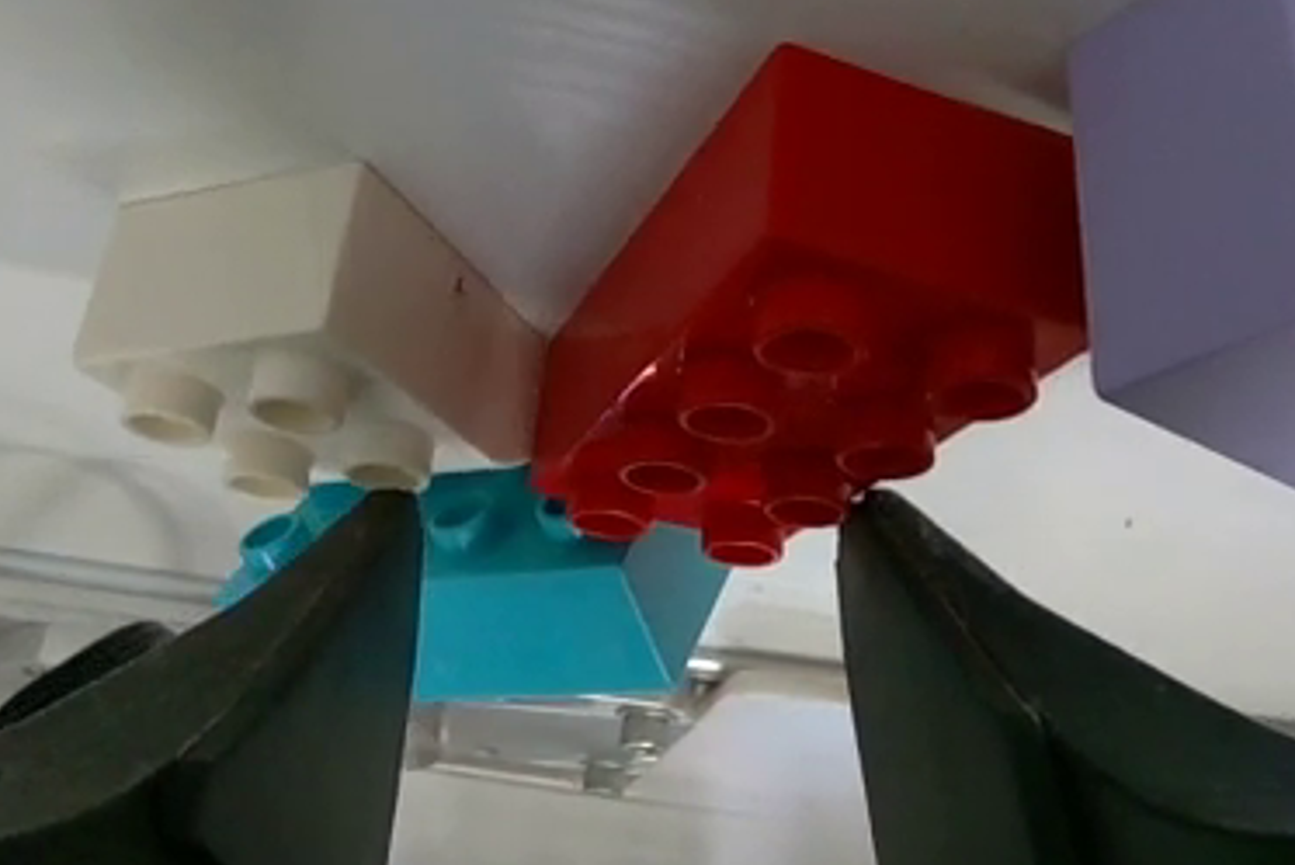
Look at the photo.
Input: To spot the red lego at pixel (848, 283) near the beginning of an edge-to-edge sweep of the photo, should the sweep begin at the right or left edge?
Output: right
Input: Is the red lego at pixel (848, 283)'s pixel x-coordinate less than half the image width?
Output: no
